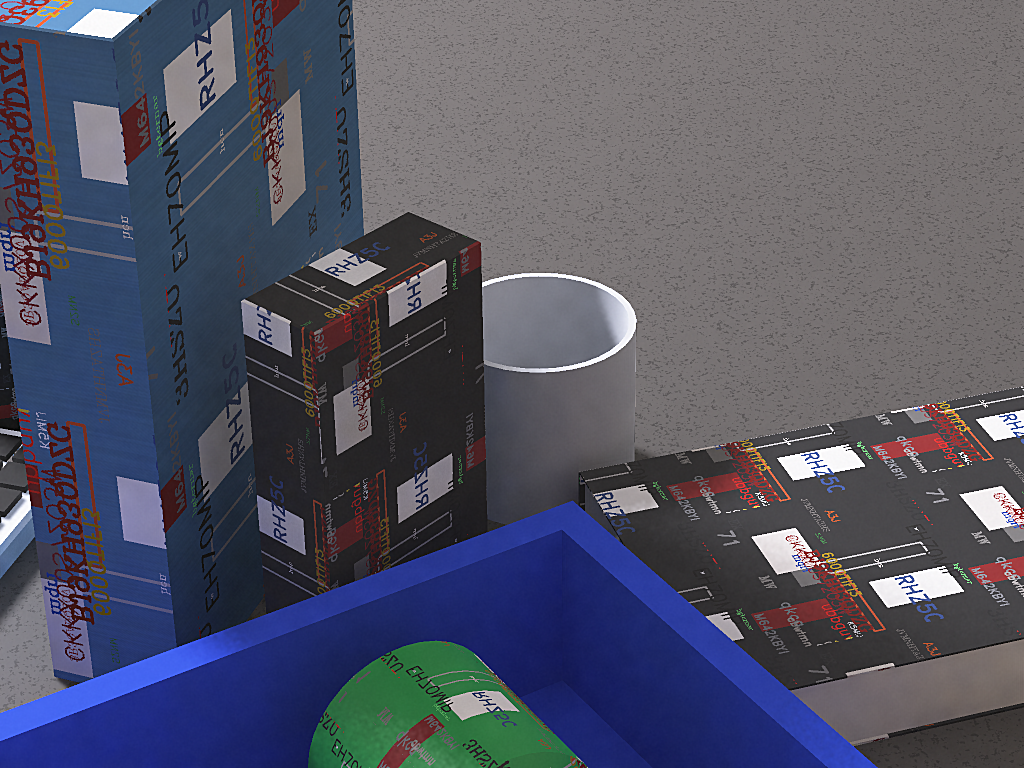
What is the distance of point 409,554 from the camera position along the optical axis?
98.0cm

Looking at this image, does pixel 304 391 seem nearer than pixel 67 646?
Yes

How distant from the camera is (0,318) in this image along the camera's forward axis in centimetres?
112.6

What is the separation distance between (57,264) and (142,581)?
135 millimetres

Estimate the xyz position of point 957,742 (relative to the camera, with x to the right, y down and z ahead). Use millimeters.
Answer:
(169, 136, 973)

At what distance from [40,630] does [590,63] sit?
1.908 ft

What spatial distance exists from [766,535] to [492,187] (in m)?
0.386

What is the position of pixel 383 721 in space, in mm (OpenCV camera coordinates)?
(-44, 115, 874)

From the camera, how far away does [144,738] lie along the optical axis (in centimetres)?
90.0

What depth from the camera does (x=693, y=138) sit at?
1.404m

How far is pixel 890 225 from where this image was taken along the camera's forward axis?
1.318 meters

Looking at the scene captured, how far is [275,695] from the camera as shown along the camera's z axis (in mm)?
924

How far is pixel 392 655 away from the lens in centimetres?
89.5

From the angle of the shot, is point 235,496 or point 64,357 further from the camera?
point 235,496

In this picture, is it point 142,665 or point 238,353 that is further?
point 238,353

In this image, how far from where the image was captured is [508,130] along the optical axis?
141.6cm

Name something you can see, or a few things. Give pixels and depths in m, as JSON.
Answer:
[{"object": "box", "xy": [367, 408], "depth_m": 0.929}]

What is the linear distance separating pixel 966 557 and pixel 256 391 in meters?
0.292
